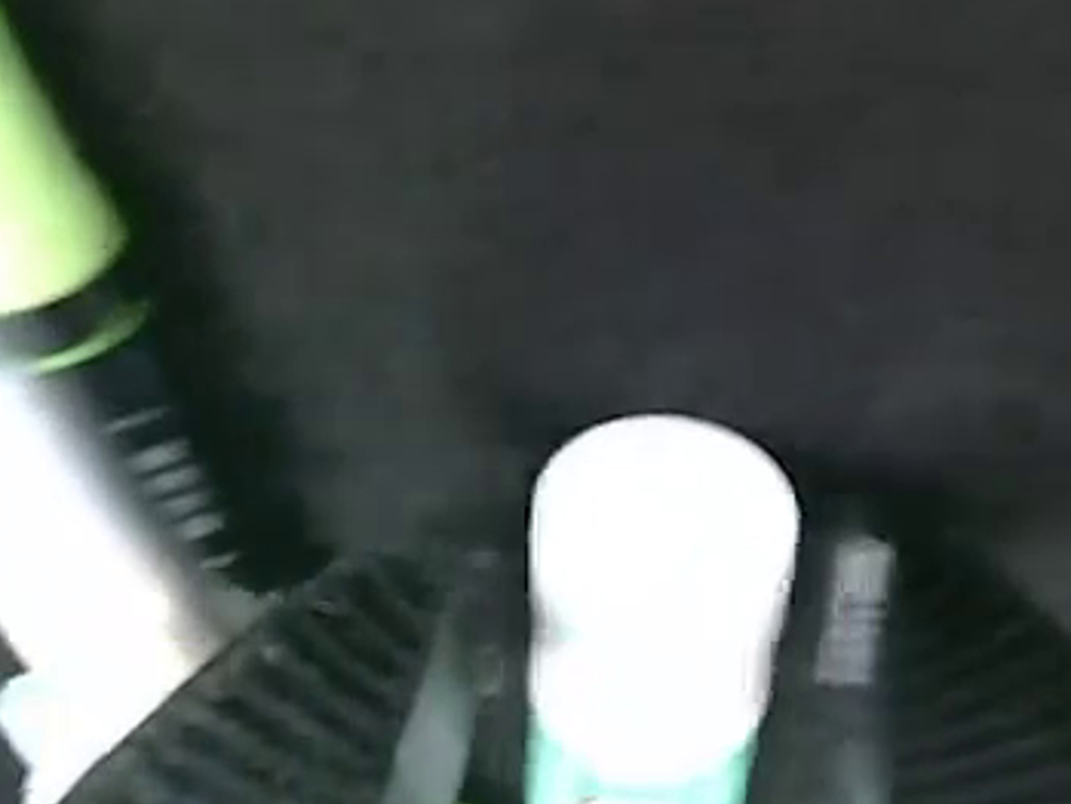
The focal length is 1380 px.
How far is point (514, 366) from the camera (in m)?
0.104
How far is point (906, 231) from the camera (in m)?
0.095
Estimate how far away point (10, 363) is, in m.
0.096
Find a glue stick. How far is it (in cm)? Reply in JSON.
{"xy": [664, 517], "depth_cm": 10.5}
